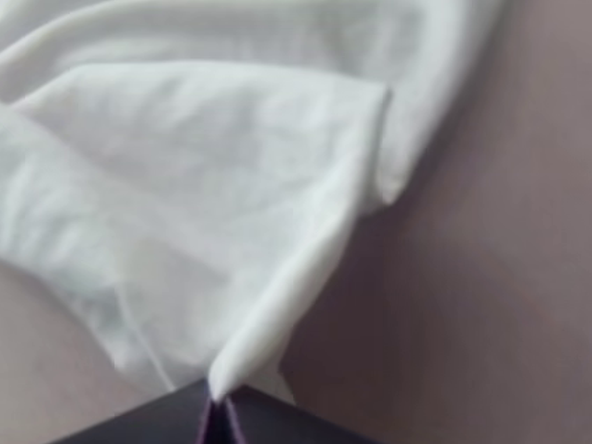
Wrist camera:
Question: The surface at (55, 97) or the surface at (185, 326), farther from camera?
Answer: surface at (55, 97)

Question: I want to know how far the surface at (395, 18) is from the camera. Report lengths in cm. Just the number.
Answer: 14.7

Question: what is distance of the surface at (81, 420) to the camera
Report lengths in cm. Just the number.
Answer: 14.2

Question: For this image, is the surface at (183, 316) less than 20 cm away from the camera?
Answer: yes

